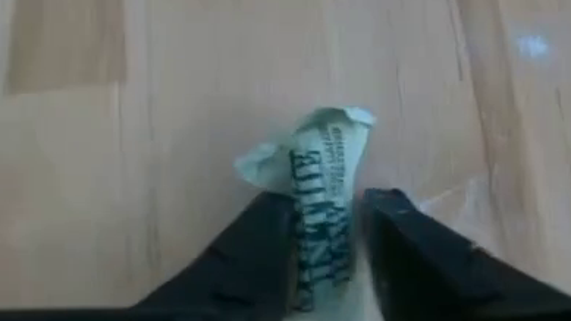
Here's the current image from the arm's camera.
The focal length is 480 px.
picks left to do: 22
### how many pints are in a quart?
2 pints

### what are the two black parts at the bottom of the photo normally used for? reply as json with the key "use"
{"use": "gripping and picking things up"}

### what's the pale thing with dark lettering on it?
it looks like a small packet or wrapped item.

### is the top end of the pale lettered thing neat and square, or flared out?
its top end is flared out.

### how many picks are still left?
22 picks

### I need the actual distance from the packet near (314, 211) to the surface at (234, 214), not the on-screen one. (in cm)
around 1.7 cm

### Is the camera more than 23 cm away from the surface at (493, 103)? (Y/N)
N

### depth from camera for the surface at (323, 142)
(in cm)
around 9.3 cm

